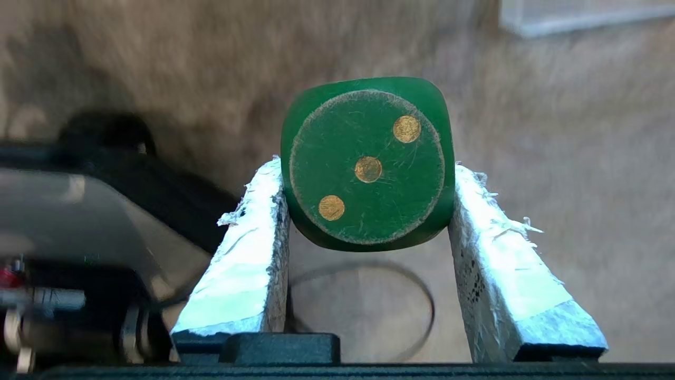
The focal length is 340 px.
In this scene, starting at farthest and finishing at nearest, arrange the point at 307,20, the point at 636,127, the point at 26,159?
the point at 636,127
the point at 307,20
the point at 26,159

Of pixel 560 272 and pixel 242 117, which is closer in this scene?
pixel 242 117

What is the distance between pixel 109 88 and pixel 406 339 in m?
0.739

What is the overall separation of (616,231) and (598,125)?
219 mm

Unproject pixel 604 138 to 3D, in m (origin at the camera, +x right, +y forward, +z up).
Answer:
(0.417, 0.530, 0.088)

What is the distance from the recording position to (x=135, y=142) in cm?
52.6

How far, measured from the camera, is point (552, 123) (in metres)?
0.520

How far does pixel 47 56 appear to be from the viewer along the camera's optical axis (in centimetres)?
49.7

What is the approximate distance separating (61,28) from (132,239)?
1.190 ft

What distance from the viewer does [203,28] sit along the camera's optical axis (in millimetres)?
475

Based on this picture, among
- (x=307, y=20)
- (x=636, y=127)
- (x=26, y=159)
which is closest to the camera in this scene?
(x=26, y=159)

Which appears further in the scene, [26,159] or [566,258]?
[566,258]

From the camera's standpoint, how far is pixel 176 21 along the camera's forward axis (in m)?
0.472

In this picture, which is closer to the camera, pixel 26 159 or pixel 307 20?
pixel 26 159

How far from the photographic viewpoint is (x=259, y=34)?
0.476 metres

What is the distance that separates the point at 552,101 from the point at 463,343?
52.5 centimetres

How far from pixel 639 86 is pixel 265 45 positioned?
21.66 inches

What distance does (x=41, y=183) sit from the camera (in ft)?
1.037

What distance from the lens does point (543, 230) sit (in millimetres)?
608

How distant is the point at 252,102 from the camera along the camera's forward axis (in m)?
0.518

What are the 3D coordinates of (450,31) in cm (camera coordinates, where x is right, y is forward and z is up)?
(15.4, 46.7, 22.4)

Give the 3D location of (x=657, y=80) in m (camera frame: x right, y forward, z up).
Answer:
(0.464, 0.491, 0.166)

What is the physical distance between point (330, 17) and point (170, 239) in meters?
0.351
